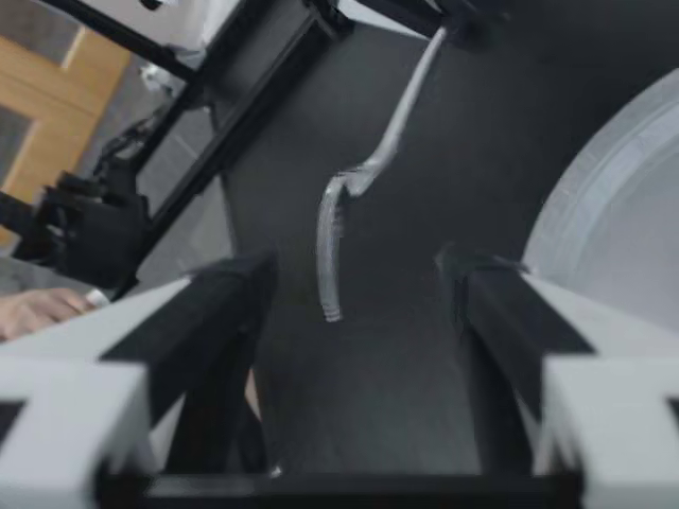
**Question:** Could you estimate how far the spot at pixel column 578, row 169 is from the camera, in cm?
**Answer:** 36.9 centimeters

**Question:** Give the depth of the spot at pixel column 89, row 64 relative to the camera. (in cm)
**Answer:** 371.5 centimeters

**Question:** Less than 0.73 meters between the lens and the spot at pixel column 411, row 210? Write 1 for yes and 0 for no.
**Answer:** 1

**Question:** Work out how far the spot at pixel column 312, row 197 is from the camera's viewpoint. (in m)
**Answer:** 0.591 meters

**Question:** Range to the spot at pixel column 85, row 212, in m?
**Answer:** 0.789 meters

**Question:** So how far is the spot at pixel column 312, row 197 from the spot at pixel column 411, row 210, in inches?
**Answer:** 5.2 inches

